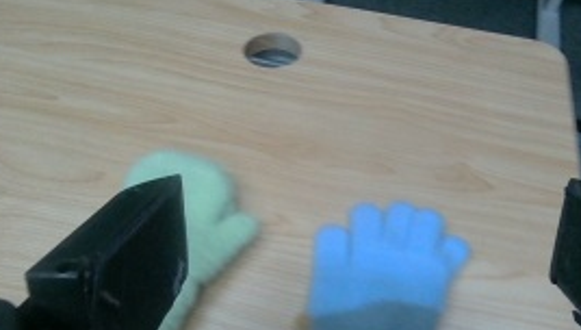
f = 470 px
**Question:** How far away does the green mitten seen at (x=202, y=216) sit from the point where this was shot in m? Reply in plain English.
**Answer:** Approximately 0.274 m.

**Question:** I'd like the distance from the camera to pixel (x=380, y=226). Answer in m. Reply in plain English.
**Answer:** 0.282 m or so.

**Question:** closer to camera: pixel (x=506, y=57) or pixel (x=300, y=211)? Reply in plain English.
**Answer:** Pixel (x=300, y=211) is closer.

**Question:** Is it pixel (x=139, y=57) or pixel (x=365, y=192) that's closer to the camera? Reply in plain English.
**Answer:** That would be pixel (x=365, y=192).

**Question:** Distance of pixel (x=29, y=189) from the lens in m? Reply in plain English.
**Answer:** 0.316 m or so.

**Question:** How far into the scene is pixel (x=150, y=116), counting from the camera in m? Reply in plain English.
**Answer:** About 0.360 m from the camera.

